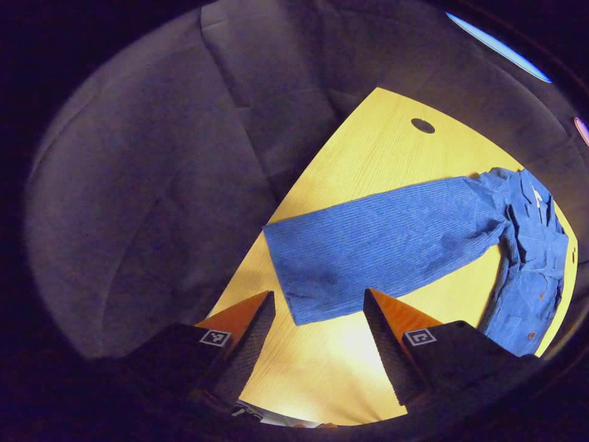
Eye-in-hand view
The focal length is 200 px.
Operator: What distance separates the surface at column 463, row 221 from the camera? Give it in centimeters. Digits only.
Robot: 22.8
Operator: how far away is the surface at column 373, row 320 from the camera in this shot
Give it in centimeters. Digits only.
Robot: 10.5
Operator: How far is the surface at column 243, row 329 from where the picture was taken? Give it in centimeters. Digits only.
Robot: 8.6
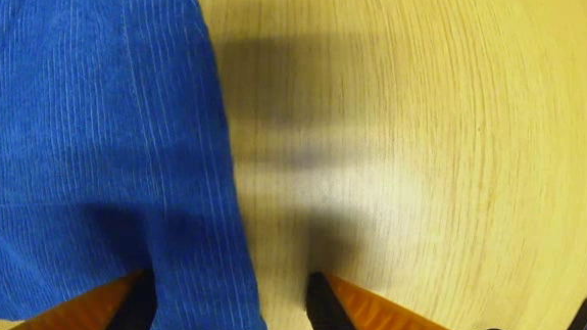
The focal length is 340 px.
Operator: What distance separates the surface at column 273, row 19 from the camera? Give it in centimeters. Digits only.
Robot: 13.7
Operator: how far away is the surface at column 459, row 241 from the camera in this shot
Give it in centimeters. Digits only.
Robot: 14.7
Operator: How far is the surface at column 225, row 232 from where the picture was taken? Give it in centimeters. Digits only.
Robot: 13.0
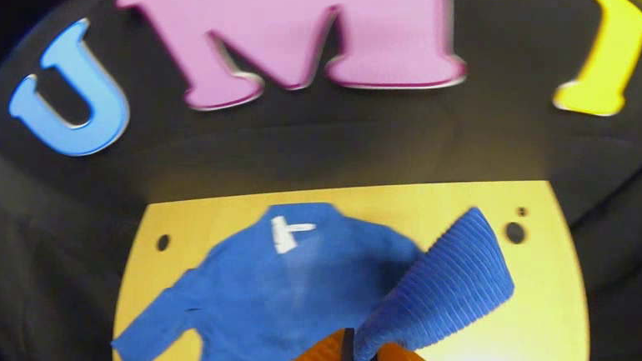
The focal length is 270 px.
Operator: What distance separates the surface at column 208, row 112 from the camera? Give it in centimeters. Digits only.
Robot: 37.6
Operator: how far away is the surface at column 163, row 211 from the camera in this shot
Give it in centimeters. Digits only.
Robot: 72.5
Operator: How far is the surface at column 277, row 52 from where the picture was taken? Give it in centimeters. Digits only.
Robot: 28.0
